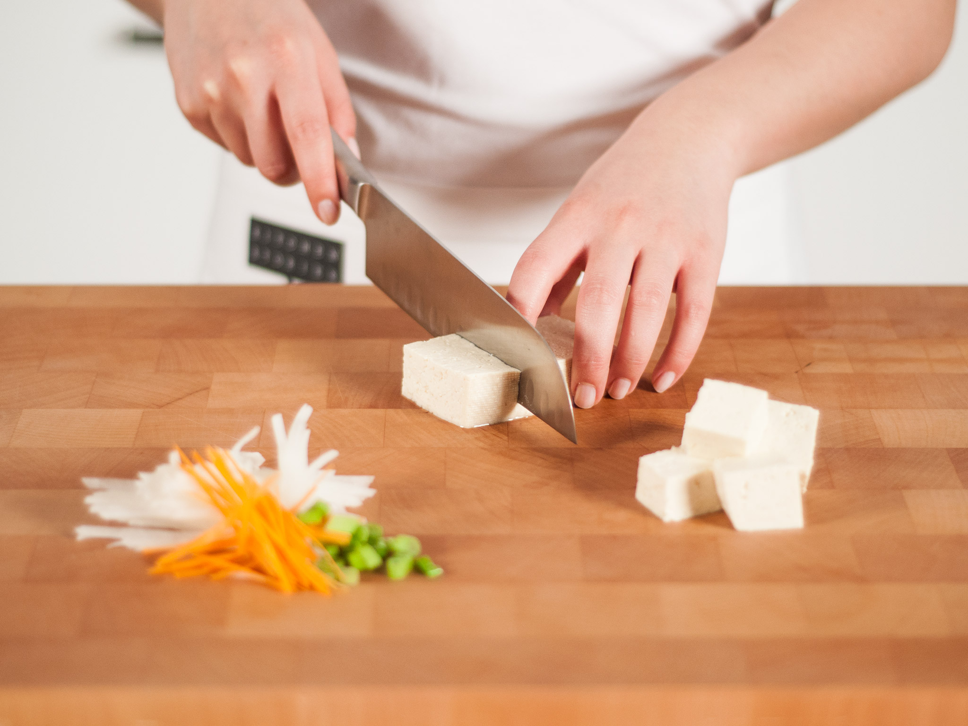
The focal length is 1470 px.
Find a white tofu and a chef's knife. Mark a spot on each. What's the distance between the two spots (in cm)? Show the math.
White tofu: at (474, 375), depth ≈ 71.0 cm
Chef's knife: at (451, 294), depth ≈ 74.6 cm
Gap in the image plane ≈ 4.3 cm
Depth gap = 74.6 − 71.0 = 3.6 cm
Straight-line distance = √(gap in the image plane² + depth gap²) = √(4.3² + 3.6²) = 5.6 cm
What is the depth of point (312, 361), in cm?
77.9
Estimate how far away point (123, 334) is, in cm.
80.2
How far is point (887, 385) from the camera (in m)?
0.766
